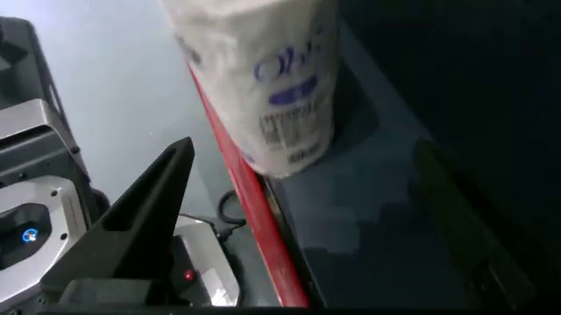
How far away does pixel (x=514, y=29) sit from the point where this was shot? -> 26.8 cm
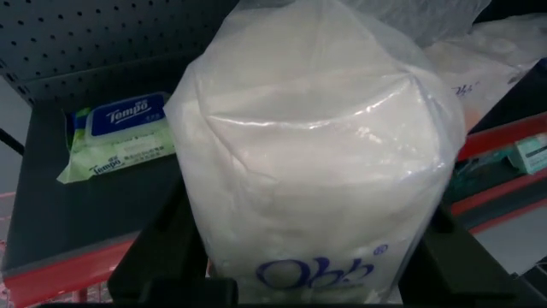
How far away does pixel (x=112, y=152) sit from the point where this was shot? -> 35.9 cm
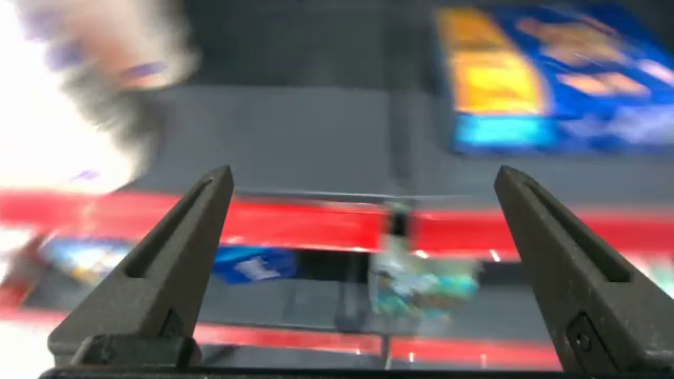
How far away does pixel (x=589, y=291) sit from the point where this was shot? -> 7.7 cm
